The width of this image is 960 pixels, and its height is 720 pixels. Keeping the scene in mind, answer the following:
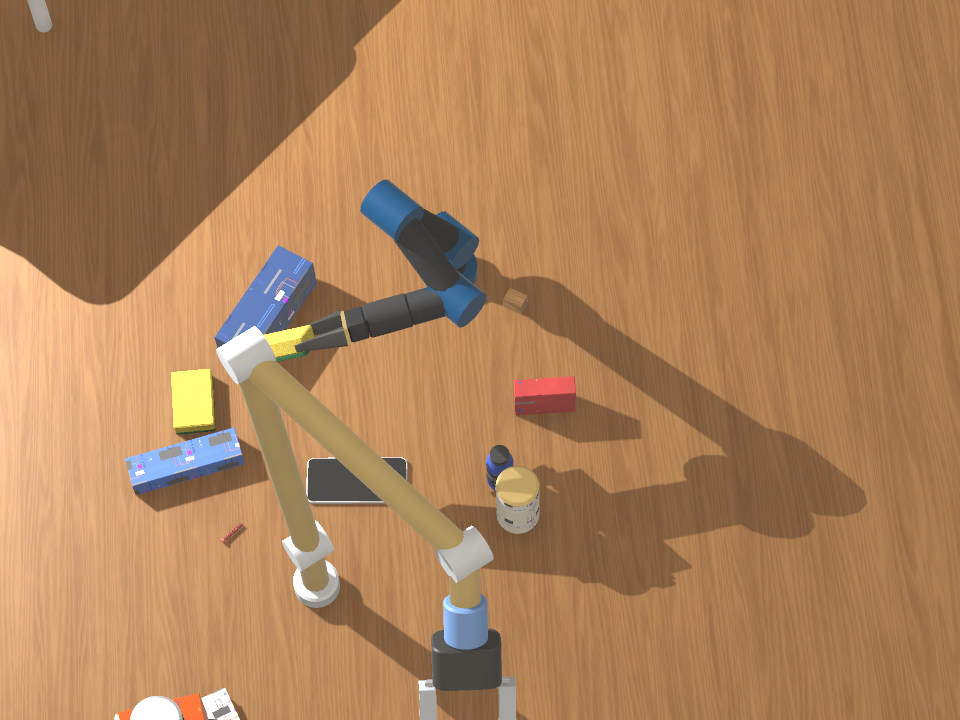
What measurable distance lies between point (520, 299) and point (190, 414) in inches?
21.89

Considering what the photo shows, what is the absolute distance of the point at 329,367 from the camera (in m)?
4.052

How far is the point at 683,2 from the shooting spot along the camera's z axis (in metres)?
4.332

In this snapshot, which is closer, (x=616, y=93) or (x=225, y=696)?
(x=225, y=696)

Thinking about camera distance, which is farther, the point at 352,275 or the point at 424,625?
the point at 352,275

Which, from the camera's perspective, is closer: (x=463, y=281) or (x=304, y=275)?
(x=463, y=281)

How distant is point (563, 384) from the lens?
3.953 meters

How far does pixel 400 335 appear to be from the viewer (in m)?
4.074

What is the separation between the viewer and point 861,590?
3874mm

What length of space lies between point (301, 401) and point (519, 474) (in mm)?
651

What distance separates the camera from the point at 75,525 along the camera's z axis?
3.945m

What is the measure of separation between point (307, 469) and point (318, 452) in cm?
3.6

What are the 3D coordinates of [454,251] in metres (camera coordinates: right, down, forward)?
(-0.040, -0.170, 3.974)

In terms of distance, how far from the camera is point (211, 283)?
412.0cm

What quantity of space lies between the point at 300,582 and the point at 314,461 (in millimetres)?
213

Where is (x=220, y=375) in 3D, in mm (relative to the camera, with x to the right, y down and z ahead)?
(-414, 25, 4050)

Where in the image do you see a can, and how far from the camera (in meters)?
[517, 499], 3.818 meters

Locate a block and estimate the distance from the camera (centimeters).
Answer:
(515, 300), 406.6 centimeters

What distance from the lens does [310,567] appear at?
3759 mm
